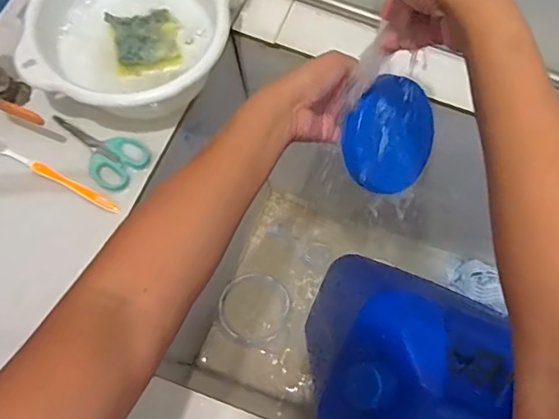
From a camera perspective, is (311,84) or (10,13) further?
(10,13)

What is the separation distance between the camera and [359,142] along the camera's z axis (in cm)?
49.4

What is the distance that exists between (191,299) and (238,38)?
400 mm

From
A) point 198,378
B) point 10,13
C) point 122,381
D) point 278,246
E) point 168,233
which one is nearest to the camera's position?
point 122,381

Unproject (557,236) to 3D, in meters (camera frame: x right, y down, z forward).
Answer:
(0.131, 0.013, 0.225)

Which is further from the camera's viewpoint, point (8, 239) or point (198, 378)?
point (198, 378)

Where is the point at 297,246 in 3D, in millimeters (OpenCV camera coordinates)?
(36, 70, 941)

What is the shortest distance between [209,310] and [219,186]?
22.65 inches

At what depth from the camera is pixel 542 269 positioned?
0.227 meters

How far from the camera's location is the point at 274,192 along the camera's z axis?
99.5cm

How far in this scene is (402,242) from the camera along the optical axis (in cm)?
98.3

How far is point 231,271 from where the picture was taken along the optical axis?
0.932 meters

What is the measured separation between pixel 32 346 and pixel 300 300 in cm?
65.6

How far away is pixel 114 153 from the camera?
1.869ft

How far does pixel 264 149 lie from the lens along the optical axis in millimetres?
410

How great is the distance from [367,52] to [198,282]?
0.236 meters

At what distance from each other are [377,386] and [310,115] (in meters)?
0.244

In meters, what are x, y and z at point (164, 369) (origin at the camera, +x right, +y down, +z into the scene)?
(-0.182, 0.256, 0.789)

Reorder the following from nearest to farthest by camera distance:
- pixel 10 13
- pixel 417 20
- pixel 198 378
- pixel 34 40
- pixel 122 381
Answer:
pixel 122 381
pixel 417 20
pixel 34 40
pixel 10 13
pixel 198 378

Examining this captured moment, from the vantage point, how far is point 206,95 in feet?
2.183

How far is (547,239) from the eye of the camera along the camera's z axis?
228 mm

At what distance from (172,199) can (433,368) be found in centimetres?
25.6

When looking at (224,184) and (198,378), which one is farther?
(198,378)
